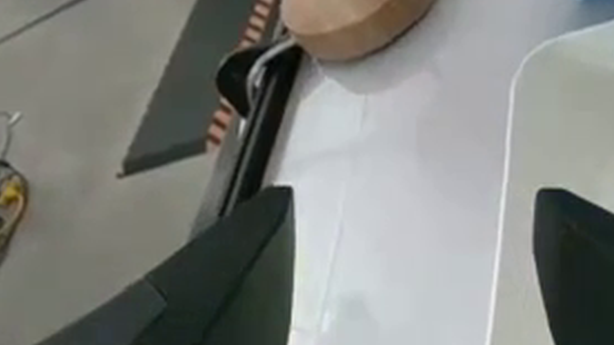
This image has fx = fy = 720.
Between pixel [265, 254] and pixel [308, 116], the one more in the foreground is pixel [265, 254].
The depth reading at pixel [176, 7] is 3.070 meters.
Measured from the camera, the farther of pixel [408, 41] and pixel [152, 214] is pixel [152, 214].
